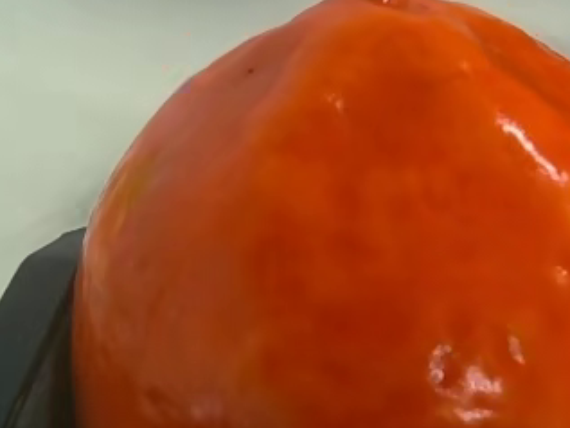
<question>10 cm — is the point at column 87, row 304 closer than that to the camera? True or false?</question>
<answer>True.</answer>
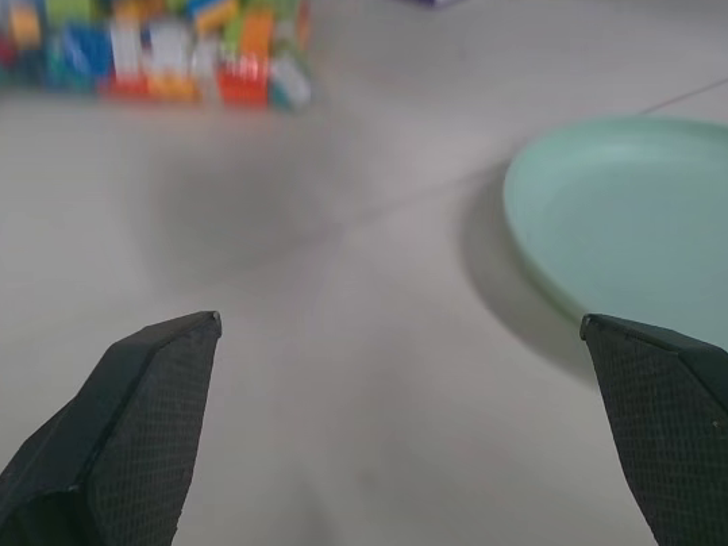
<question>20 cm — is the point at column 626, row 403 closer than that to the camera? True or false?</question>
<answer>True.</answer>
